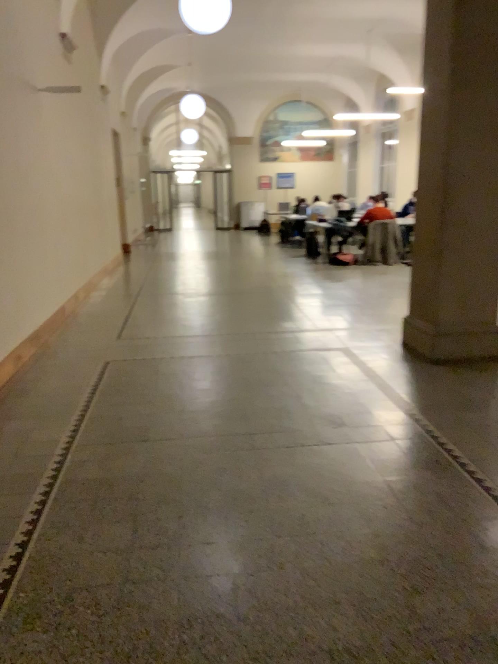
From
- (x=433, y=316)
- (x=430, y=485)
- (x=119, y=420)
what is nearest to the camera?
(x=430, y=485)

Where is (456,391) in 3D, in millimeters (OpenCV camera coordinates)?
(1454, 467, 3875)

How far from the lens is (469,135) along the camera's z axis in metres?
4.22

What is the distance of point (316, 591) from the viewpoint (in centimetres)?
198

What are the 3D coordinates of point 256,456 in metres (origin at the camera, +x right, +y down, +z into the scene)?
(0.05, 0.71, 2.98)

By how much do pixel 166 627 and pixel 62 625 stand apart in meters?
0.35

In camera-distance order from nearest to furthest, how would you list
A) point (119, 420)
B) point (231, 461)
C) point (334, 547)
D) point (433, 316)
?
point (334, 547) < point (231, 461) < point (119, 420) < point (433, 316)

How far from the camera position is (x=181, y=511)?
2.48 meters

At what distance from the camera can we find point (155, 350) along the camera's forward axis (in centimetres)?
490

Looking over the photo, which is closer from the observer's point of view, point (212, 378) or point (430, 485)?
point (430, 485)

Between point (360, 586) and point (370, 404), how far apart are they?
175 cm

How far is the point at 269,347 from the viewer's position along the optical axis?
4.95 metres

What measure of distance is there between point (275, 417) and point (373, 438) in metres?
0.64

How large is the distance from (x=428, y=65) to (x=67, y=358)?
3708 mm

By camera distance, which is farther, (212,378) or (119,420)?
(212,378)

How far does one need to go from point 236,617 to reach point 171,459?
1.19 meters

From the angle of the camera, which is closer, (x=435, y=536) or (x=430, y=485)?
(x=435, y=536)

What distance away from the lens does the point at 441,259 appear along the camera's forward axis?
4398mm

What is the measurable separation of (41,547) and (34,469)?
71 cm

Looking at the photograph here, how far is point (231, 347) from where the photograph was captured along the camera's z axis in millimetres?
4957

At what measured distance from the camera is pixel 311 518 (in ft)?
7.92

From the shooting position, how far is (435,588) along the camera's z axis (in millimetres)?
1979

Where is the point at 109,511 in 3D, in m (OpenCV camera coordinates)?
(-0.62, 0.83, 2.49)
